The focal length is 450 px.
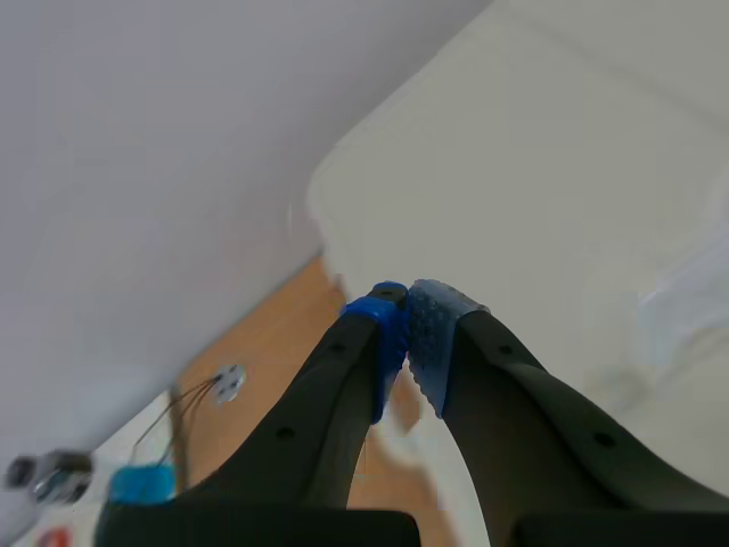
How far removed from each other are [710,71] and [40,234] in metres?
0.717

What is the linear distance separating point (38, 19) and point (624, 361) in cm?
59.0

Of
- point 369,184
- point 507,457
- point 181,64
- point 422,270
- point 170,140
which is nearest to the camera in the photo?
point 507,457

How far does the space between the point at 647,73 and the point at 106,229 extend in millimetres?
634

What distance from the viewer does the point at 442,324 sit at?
0.111 metres

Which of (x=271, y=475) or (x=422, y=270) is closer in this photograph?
(x=271, y=475)

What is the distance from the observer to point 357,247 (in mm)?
405

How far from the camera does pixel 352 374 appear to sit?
85 millimetres

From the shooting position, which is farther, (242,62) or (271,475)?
(242,62)

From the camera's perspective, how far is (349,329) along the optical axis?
0.100m

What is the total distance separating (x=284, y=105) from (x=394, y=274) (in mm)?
341

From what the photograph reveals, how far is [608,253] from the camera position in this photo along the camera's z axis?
279 mm

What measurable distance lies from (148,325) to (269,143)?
1.242 feet

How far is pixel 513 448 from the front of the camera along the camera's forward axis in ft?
0.263

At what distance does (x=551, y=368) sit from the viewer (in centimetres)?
26.8

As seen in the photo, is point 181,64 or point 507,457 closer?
point 507,457

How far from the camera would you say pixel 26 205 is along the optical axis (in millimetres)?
547

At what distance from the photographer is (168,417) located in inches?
31.71

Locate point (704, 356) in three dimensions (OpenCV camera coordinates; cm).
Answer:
(17.4, 3.9, 23.0)

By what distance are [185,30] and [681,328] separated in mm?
540

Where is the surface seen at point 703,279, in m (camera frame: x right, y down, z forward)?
(0.185, -0.001, 0.244)

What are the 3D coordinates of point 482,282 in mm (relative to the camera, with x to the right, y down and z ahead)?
(81, 0, 320)

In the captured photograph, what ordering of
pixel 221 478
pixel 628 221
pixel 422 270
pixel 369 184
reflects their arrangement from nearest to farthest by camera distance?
pixel 221 478
pixel 628 221
pixel 422 270
pixel 369 184
